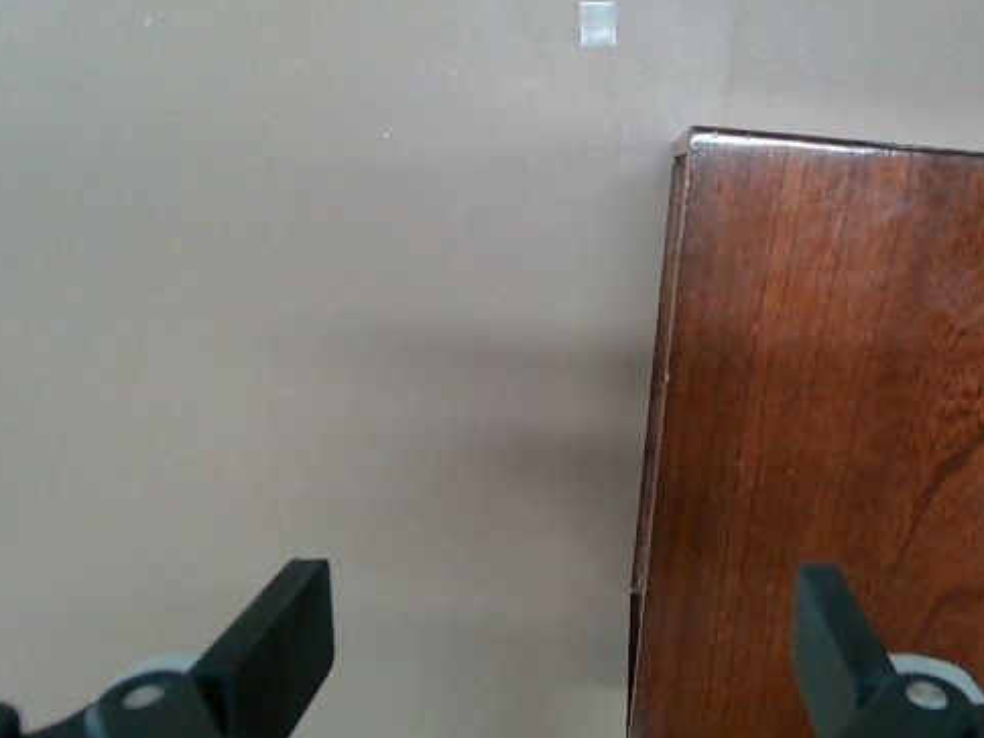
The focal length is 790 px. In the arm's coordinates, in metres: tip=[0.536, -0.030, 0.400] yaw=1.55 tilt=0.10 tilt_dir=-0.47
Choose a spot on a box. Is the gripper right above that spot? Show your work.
Box: at (932, 409)
Going straight down, the gripper lands at: (621, 280)
Offset right in the picture ≈ 0.148 m
Offset up in the picture ≈ -0.028 m
Picture right, in the arm's axes = (cos(yaw), sin(yaw)) = (cos(1.55), sin(1.55)) = (0.021, 1.000)
Picture up, in the arm's axes = (-sin(yaw), cos(yaw)) = (-1.000, 0.021)
Move = offset right × picture right + offset up × picture up = 0.148 × (0.021, 1.000) + (-0.028) × (-1.000, 0.021) = (0.031, 0.147) m
Target = tip + move = (0.536, -0.030) + (0.031, 0.147) = (0.567, 0.117) m
Distance to move = √(0.031² + 0.147²) = 0.150 m
Lined up (within 0.02 m)? 0.150 ≥ 0.02, so no
